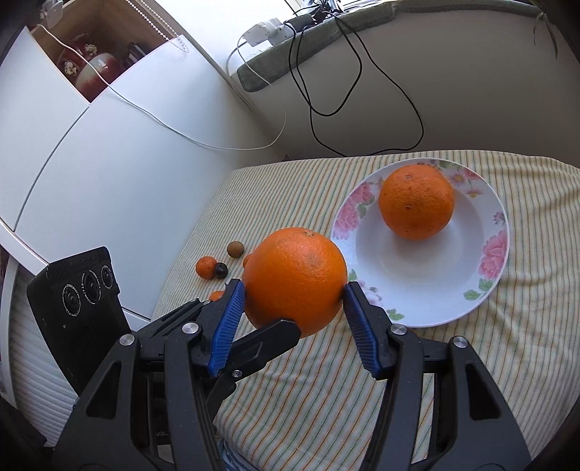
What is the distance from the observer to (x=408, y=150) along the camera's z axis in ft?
1.479

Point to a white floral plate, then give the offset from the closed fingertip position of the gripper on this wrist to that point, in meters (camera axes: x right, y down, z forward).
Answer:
[428,290], offset (0.116, 0.015, 0.031)

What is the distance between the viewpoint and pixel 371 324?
0.079 m

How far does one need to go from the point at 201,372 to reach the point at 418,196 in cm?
18.1

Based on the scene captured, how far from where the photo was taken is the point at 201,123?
47.1 centimetres

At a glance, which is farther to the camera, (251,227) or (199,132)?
(199,132)

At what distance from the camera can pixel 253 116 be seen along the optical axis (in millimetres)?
578

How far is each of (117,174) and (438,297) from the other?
541 mm

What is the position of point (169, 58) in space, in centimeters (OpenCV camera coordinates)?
(-29.6, -41.8, 36.4)

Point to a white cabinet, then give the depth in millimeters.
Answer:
[108,174], 331 millimeters

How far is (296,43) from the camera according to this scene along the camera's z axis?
1.088 feet

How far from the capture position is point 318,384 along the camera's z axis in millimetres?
171

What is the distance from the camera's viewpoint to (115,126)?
32.1 cm

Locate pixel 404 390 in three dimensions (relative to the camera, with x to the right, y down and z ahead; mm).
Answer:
(31, 45, 44)

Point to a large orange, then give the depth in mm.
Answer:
(294, 280), 102 mm

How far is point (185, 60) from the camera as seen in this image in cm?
39.5

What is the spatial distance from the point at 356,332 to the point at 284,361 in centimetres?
15.1

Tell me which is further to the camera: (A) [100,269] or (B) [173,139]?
(B) [173,139]

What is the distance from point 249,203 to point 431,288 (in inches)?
13.02
